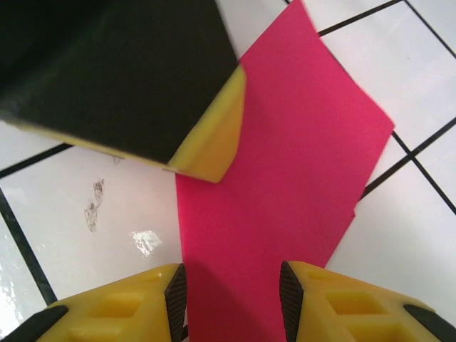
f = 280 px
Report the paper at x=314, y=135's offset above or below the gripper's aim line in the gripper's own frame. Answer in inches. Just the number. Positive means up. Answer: 0.8
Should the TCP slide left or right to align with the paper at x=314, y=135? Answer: right
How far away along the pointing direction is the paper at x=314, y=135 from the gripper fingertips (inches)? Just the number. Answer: 3.4
